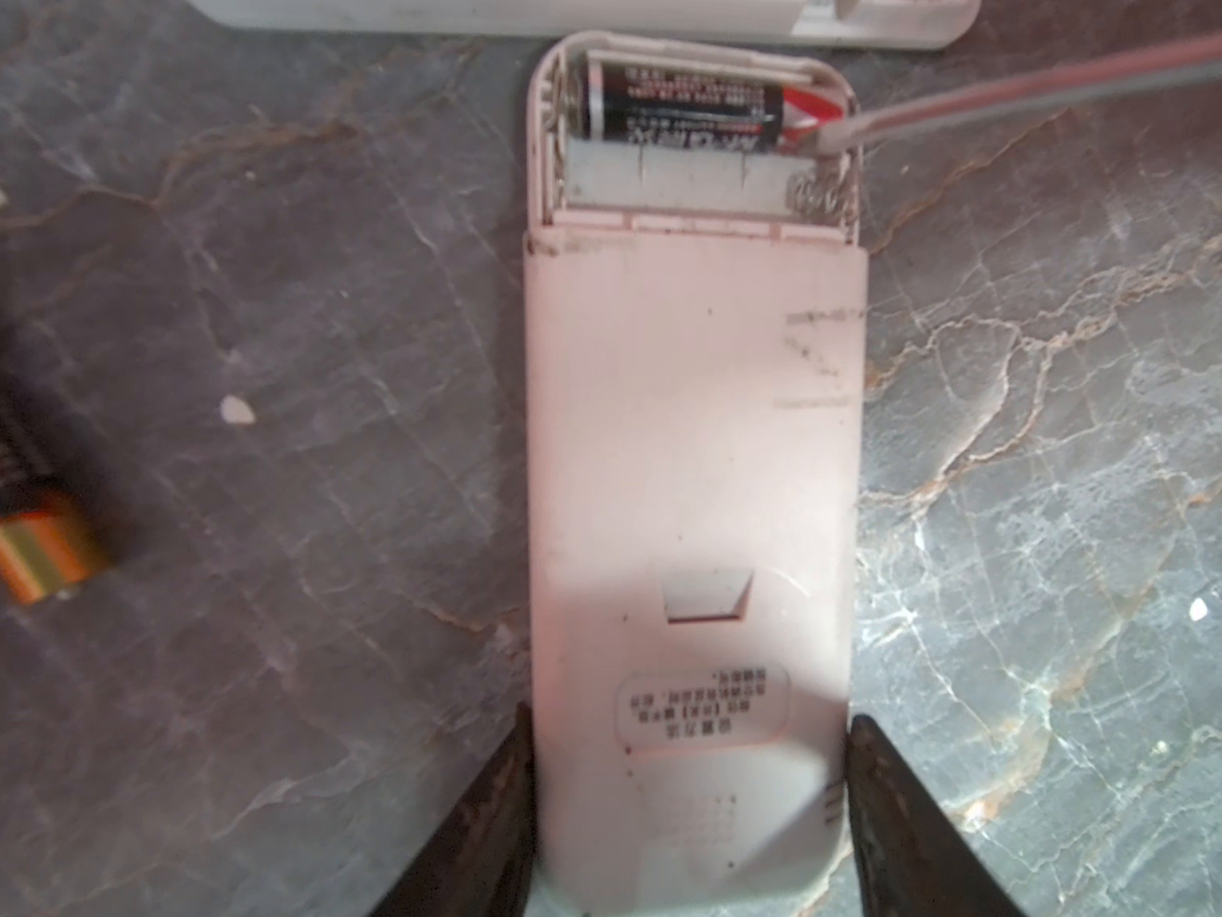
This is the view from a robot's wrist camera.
[request] In the real world, how long is the battery located at (656, 104)? Answer in inches.
[reply] 1.5 in
